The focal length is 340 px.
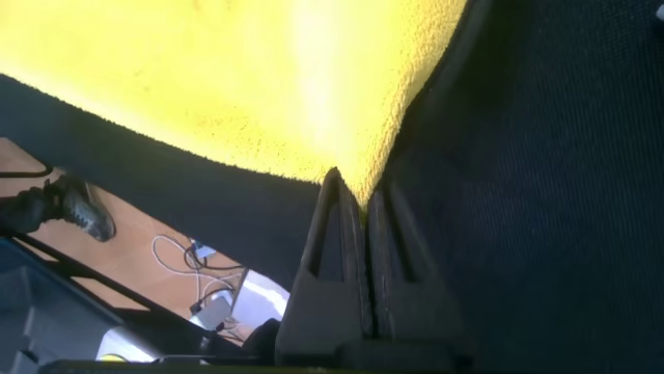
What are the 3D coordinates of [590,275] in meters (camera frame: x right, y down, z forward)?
(0.138, 0.045, 0.176)

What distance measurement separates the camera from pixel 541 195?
0.177 metres

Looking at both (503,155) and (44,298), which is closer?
(503,155)

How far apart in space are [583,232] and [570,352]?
7.0cm

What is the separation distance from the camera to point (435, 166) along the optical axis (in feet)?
0.629

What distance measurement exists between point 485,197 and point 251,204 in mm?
150

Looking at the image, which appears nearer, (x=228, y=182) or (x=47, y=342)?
(x=228, y=182)

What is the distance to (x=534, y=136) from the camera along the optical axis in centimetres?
17.3

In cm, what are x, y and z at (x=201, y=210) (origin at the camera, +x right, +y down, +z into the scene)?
(-9.6, 1.5, 25.3)

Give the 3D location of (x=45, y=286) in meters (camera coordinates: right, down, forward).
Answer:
(-0.255, 0.085, 0.298)

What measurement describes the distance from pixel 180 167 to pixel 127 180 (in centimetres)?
5.8

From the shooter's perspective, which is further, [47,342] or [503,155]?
[47,342]

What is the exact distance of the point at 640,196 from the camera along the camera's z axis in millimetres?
164

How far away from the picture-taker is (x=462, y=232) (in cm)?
19.3

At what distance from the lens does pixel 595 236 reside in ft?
0.566

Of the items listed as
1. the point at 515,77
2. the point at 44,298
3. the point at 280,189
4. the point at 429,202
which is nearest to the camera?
the point at 515,77

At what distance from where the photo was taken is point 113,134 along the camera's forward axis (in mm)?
267

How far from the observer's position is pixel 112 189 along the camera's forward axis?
280 millimetres

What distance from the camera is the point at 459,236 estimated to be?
0.637 ft

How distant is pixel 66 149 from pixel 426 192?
30.0 cm

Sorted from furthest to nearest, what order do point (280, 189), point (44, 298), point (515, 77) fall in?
point (44, 298) > point (280, 189) > point (515, 77)

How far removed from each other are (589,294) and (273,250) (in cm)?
19.0

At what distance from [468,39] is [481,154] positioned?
0.197 ft
